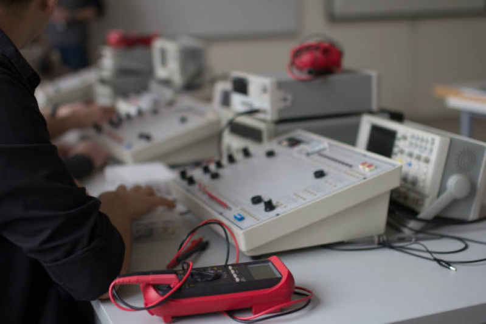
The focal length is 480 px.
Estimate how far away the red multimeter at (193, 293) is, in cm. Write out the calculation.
Opposite edges: (116, 283), (284, 263)
Actual size across the view ≈ 29.4 cm
Size in the image = sqrt((284 - 116)^2 + (283 - 263)^2) = 169 px
Distance from the camera = focal length * actual size / size in the image = 480 * 29.4 / 169 = 83.5 cm
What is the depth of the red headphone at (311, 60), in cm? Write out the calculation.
Opposite edges: (289, 57), (343, 57)
Actual size across the view ≈ 17.1 cm
Size in the image = 343 - 289 = 54 px
Distance from the camera = focal length * actual size / size in the image = 480 * 17.1 / 54 = 152.0 cm
